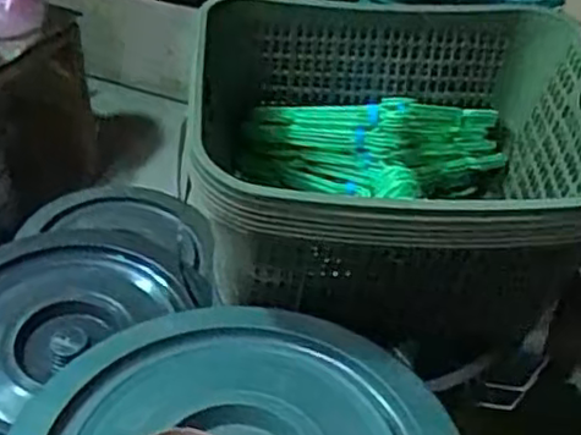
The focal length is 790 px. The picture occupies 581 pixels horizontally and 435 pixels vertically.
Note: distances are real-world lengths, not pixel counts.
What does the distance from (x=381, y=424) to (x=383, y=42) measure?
56.4 cm

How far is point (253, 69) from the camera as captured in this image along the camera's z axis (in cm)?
122.4

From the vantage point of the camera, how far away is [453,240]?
912mm

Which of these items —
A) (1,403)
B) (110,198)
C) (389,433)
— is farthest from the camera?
(110,198)

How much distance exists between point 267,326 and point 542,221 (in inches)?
13.62

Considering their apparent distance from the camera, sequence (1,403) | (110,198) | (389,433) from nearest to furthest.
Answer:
(389,433) < (1,403) < (110,198)

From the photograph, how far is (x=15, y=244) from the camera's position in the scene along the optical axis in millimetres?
1294

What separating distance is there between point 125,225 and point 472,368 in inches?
25.65

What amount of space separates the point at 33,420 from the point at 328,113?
0.61 m

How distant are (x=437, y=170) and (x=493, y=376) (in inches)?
12.64

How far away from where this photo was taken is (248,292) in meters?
1.01

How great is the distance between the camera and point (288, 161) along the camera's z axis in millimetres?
1210

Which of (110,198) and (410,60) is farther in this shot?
(110,198)

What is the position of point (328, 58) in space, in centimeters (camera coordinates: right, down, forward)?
(5.6, -23.8, 118.5)

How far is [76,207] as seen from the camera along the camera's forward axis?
1393 mm

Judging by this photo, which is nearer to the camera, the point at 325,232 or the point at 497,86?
the point at 325,232

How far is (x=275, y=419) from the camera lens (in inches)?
34.40

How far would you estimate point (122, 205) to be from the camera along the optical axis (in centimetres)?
144.1

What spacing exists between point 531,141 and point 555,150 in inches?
2.48

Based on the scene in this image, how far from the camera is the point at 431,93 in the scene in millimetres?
1253

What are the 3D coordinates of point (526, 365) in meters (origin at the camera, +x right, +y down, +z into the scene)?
(0.334, 0.210, 1.129)

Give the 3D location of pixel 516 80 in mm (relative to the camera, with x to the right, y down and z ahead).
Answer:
(338, -206, 1194)
